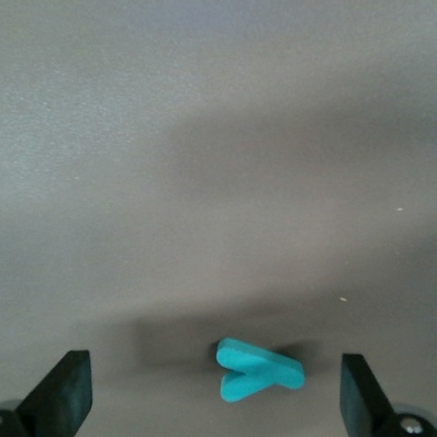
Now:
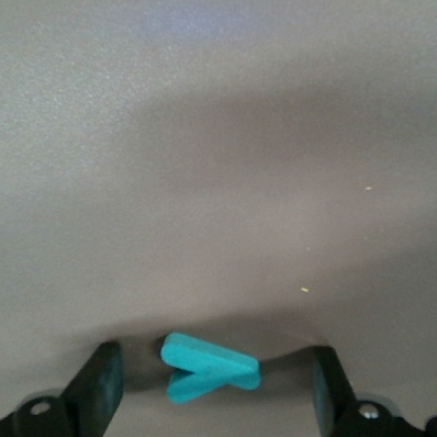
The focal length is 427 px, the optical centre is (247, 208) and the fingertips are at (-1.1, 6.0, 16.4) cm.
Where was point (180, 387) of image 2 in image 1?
[233, 386]
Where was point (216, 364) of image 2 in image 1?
[264, 366]
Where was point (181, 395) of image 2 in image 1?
[234, 395]
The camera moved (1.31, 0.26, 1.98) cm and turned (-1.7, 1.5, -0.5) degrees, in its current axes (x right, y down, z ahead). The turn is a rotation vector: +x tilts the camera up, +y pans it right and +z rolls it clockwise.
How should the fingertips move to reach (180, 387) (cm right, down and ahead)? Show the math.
In image 1: (233, 386)
Lens distortion: small
Corrected for the turn = (233, 386) rotated by (1.7, -1.5, 0.5) degrees = (221, 371)
Parallax in x = 221 - 180 = 41 px
Pixels from centre = 221 - 247 = -26 px
Depth = (focal length · move right - pixels from centre · move ahead) / parallax = (427 · 1.31 - (-26) · 1.98) / 41 = (559.37 - (-51.48)) / 41 = 610.85 / 41 = 14.9 cm
Right of the camera = (x - centre x) · depth / focal length = (180 - 247) · 14.9 / 427 = -2.3 cm
Down from the camera = (y - centre y) · depth / focal length = (387 - 208) · 14.9 / 427 = 6.2 cm
From the fingertips = (right, down, depth) - fingertips = (-2.3, 6.2, 14.9) - (-1.1, 6.0, 16.4) = (-1.2, 0.2, -1.5) cm
Between the fingers? yes
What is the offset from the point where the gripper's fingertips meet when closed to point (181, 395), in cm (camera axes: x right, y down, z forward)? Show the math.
In image 1: (234, 395)
Lens distortion: small
Corrected for the turn = (234, 395) rotated by (1.7, -1.5, 0.5) degrees = (221, 380)
Parallax in x = 221 - 181 = 40 px
Pixels from centre = 221 - 247 = -26 px
Depth = (focal length · move right - pixels from centre · move ahead) / parallax = (427 · 1.31 - (-26) · 1.98) / 40 = (559.37 - (-51.48)) / 40 = 610.85 / 40 = 15.3 cm
Right of the camera = (x - centre x) · depth / focal length = (181 - 247) · 15.3 / 427 = -2.4 cm
Down from the camera = (y - centre y) · depth / focal length = (395 - 208) · 15.3 / 427 = 6.7 cm
From the fingertips = (right, down, depth) - fingertips = (-2.4, 6.7, 15.3) - (-1.1, 6.0, 16.4) = (-1.3, 0.7, -1.1) cm
Between the fingers? yes
